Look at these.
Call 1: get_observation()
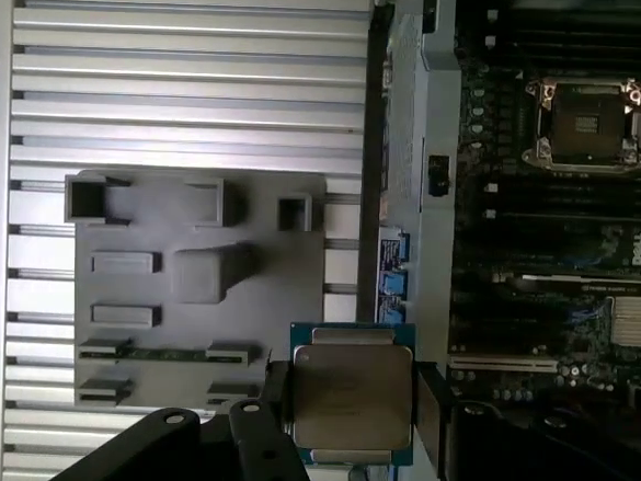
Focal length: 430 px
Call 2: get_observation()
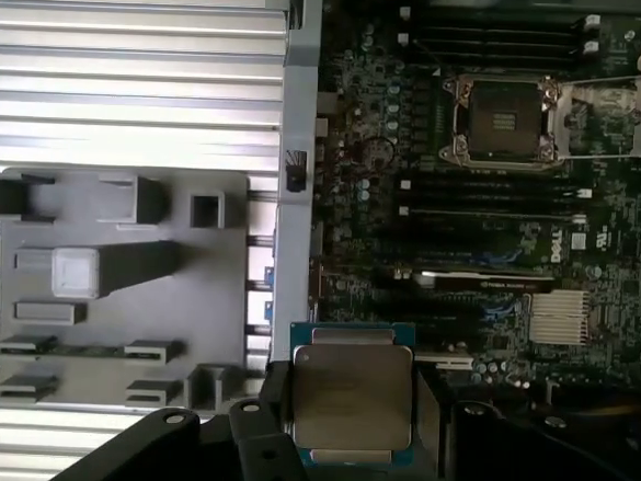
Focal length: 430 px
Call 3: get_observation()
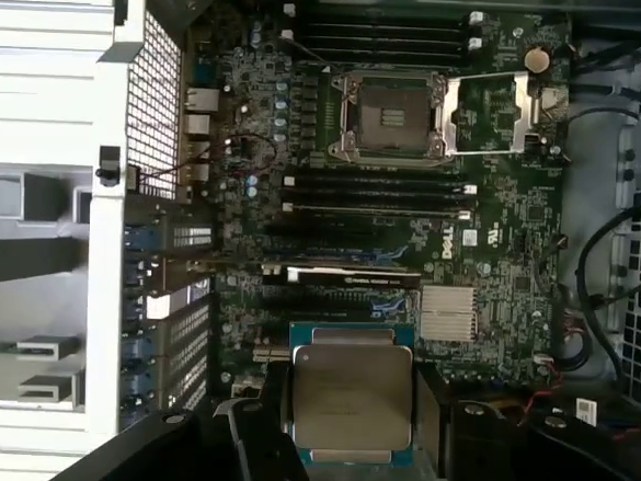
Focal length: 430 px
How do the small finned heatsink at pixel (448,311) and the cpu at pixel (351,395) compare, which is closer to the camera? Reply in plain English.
Between the cpu at pixel (351,395) and the small finned heatsink at pixel (448,311), the nearer to the camera turns out to be the cpu.
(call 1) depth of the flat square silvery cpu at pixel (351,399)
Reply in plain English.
The camera is separated from the flat square silvery cpu at pixel (351,399) by 16 centimeters.
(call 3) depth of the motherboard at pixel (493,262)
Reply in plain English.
The distance between the lens and the motherboard at pixel (493,262) is 36 centimeters.
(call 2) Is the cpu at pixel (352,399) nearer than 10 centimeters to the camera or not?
No.
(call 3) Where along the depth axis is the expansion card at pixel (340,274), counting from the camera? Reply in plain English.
In camera coordinates, the expansion card at pixel (340,274) has a depth of 29 centimeters.
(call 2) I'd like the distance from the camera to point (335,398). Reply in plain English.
The estimated depth of point (335,398) from the camera is 16 centimeters.
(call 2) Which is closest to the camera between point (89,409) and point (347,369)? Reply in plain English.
Looking at point (89,409) and point (347,369), the camera sits closer to point (347,369).
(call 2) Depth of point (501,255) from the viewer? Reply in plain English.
Along the camera's viewing axis, point (501,255) is 36 centimeters out.
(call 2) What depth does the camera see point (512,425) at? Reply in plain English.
The estimated depth of point (512,425) from the camera is 11 centimeters.
